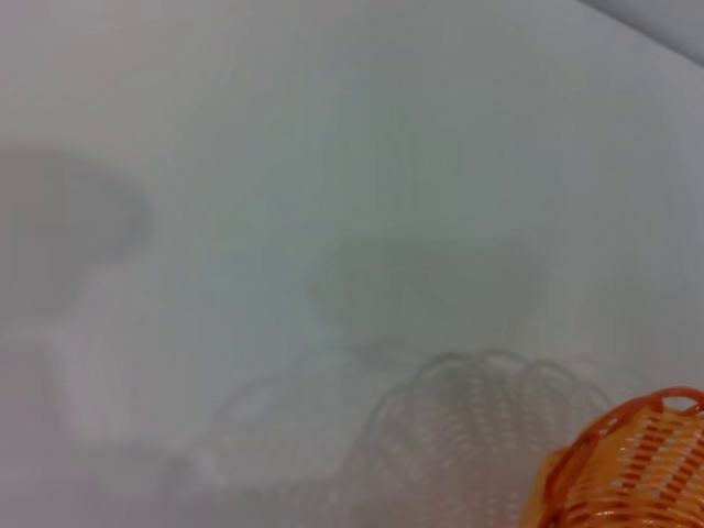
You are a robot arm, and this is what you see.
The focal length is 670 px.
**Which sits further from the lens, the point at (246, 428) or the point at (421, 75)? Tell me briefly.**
The point at (421, 75) is further away.

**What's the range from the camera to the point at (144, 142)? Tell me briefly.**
21.9 cm from the camera.

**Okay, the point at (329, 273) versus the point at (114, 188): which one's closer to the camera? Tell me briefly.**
the point at (114, 188)

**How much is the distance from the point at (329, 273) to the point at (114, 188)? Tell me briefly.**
Looks like 8.0 cm.

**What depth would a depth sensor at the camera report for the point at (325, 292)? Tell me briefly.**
Maybe 24.3 cm.

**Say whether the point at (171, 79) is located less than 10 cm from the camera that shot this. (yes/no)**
No.

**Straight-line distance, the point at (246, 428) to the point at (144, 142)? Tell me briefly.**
It's about 9.8 cm.

